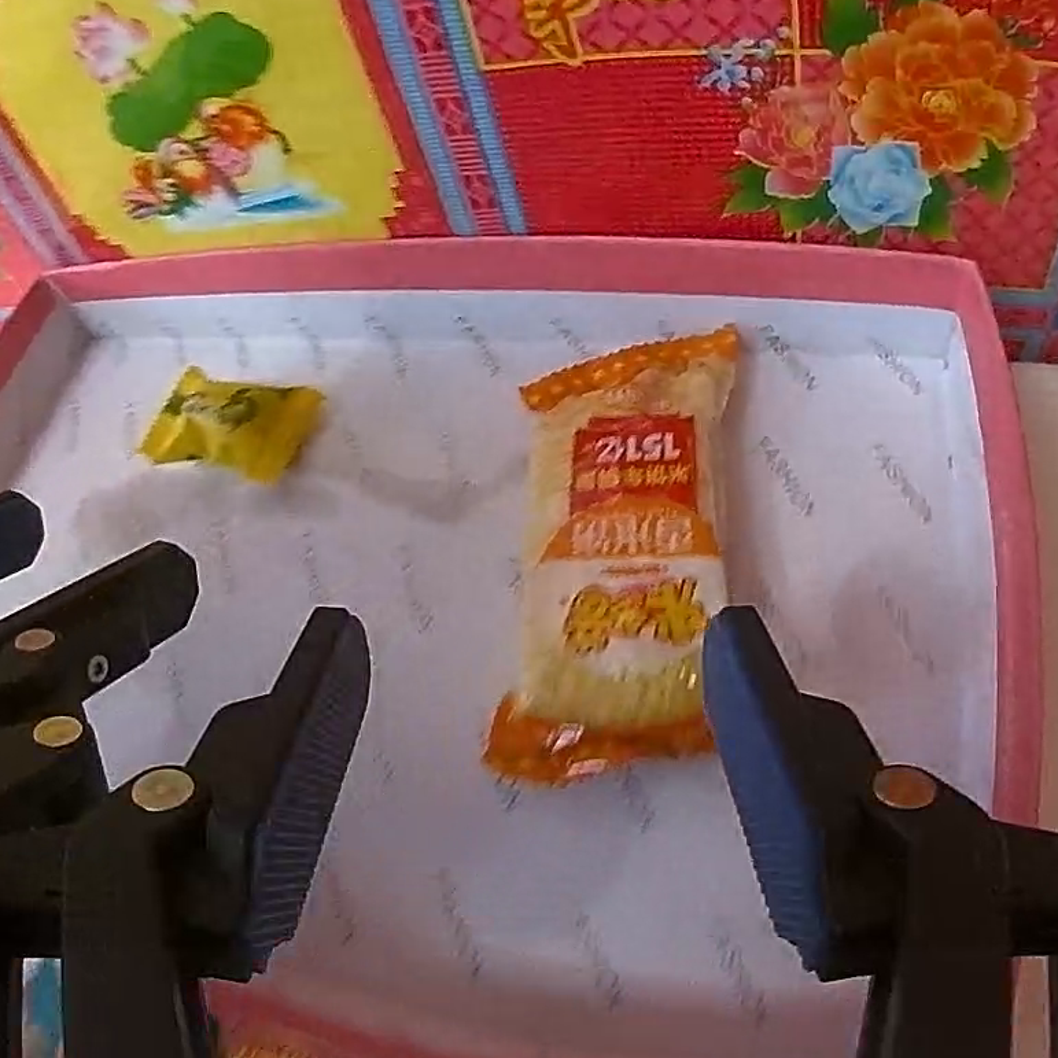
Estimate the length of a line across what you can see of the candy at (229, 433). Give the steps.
Actual span ≈ 2.2 cm
Edge pixels: (223, 468), (239, 382)
Span in the image = √((239 − 223)² + (468 − 382)²) = 87 px
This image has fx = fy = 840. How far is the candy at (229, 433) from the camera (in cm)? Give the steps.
Depth = focal length × actual span ÷ span in the image = 840 × 2.2 ÷ 87 = 21.2 cm
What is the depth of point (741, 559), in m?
0.172
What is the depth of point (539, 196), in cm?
19.1
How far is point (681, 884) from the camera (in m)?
0.135
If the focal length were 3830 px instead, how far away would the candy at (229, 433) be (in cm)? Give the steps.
Depth = focal length × actual span ÷ span in the image = 3830 × 2.2 ÷ 87 = 96.9 cm
